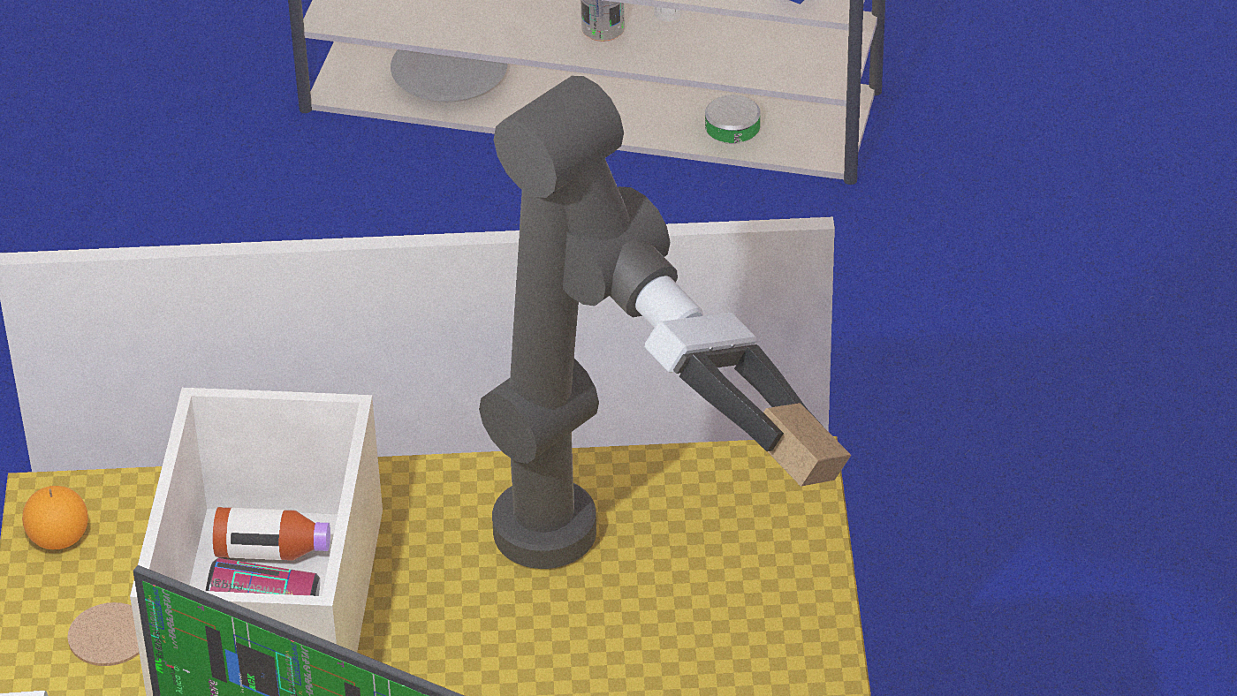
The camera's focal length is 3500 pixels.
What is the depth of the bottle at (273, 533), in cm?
367.9
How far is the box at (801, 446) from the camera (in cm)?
332.1
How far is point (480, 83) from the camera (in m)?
5.461
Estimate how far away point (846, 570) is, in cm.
367.3
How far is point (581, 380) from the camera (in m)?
3.576
